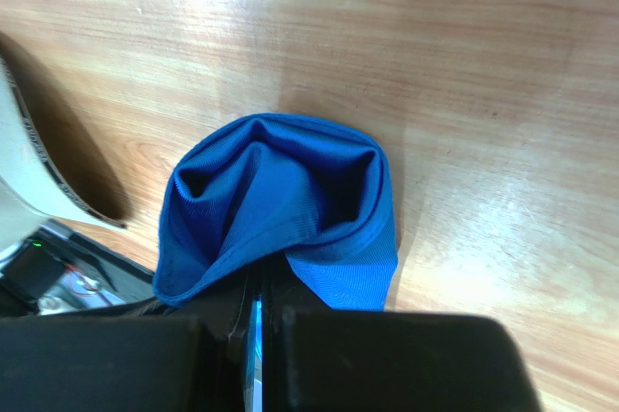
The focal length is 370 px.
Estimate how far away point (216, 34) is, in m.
0.112
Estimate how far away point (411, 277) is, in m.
0.148
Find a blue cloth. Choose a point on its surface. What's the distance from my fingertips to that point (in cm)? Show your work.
Where the fingertips would meet: at (257, 247), depth ≈ 14.9 cm
Blue cloth: at (279, 183), depth ≈ 11.0 cm
Forward = object depth - fingertip depth = 11.0 - 14.9 = -3.9 cm
Right of the fingertips ≈ 0.7 cm
Down from the fingertips ≈ -2.3 cm
Straight-line distance = sqrt(forward^2 + right^2 + down^2) = sqrt((-3.9)^2 + 0.7^2 + (-2.3)^2) = 4.6 cm
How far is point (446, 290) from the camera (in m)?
0.143
